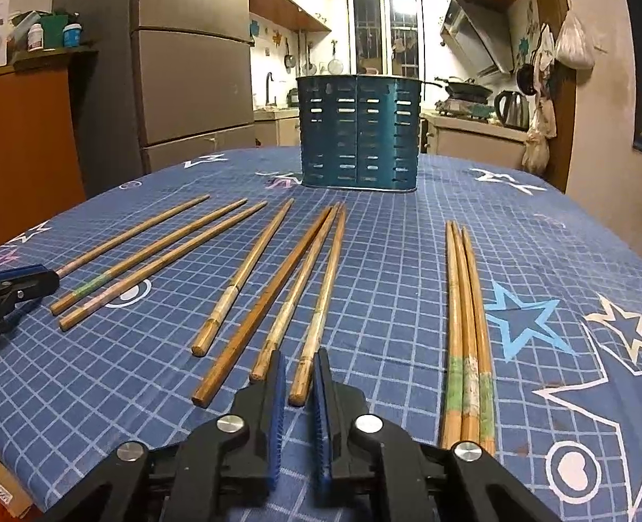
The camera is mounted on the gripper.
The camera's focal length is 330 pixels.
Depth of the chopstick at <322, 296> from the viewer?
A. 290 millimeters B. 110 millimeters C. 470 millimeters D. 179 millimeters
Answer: D
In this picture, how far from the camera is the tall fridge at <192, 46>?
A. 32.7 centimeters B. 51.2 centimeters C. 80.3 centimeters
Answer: C
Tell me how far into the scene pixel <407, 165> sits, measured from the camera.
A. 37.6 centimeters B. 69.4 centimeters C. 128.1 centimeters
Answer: A
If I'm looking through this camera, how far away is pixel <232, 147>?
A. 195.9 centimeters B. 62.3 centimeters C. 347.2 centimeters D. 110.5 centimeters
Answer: D
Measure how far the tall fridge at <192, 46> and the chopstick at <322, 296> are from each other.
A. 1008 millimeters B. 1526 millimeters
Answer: A
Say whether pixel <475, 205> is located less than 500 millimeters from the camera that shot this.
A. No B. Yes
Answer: B
